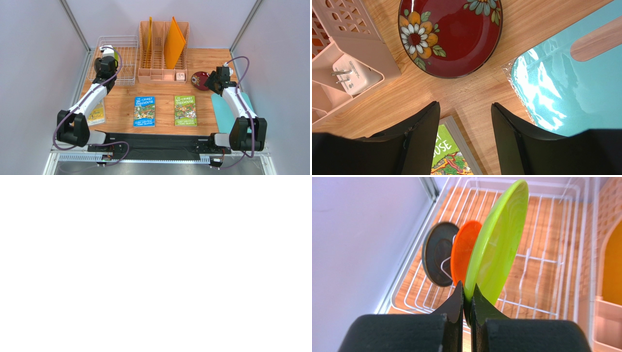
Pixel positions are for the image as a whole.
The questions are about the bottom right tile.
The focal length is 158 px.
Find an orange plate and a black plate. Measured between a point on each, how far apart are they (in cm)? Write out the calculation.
Orange plate: at (464, 251), depth ~ 29.8 cm
Black plate: at (437, 253), depth ~ 32.4 cm
Difference in the image plane ~ 5.7 cm
Depth difference = 32.4 - 29.8 = 2.6 cm
Total distance = sqrt(difference in the image plane**2 + depth difference**2) = sqrt(5.7**2 + 2.6**2) = 6.3 cm
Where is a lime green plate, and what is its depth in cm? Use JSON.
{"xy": [497, 242], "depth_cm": 18.0}
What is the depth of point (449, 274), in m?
0.346
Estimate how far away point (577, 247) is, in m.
0.368
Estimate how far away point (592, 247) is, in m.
0.298
